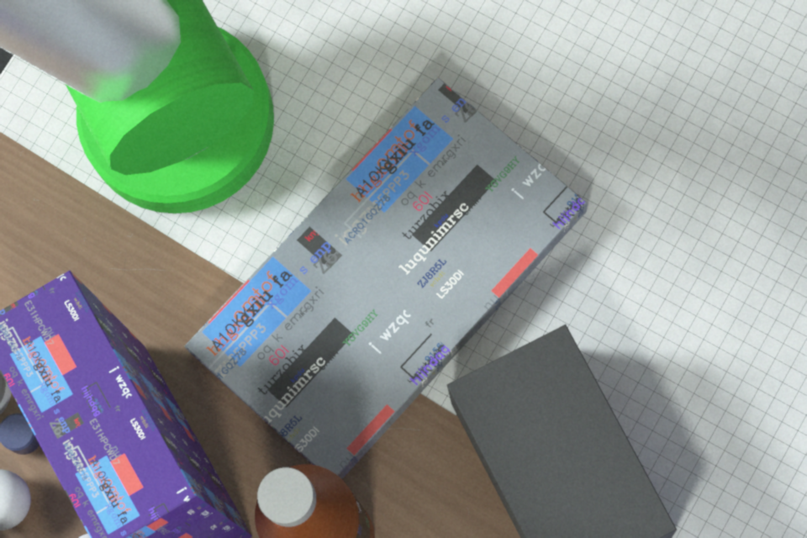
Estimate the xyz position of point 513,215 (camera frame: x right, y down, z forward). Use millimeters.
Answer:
(73, -36, 1273)

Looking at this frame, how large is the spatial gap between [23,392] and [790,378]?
1.660ft

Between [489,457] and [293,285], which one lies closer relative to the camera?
[489,457]

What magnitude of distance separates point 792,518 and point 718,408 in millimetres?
85

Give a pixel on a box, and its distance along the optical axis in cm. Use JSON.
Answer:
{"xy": [387, 279], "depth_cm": 126.8}

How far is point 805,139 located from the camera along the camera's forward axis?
129.7cm

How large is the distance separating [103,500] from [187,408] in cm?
23.4

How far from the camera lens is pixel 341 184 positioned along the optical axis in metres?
1.286

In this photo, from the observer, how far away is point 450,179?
1.282 metres

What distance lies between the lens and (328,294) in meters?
1.268

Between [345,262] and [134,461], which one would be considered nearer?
[134,461]

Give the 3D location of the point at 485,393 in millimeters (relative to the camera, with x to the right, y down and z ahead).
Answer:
(51, 78, 1193)

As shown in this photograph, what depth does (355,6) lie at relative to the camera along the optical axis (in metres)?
1.342

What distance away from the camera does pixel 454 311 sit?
1260 millimetres

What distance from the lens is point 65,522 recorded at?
4.157 feet

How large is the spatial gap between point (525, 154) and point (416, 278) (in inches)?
4.43

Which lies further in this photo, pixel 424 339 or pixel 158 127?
pixel 424 339

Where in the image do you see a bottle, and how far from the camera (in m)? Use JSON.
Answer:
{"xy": [308, 506], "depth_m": 1.027}

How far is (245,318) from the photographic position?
4.160 feet
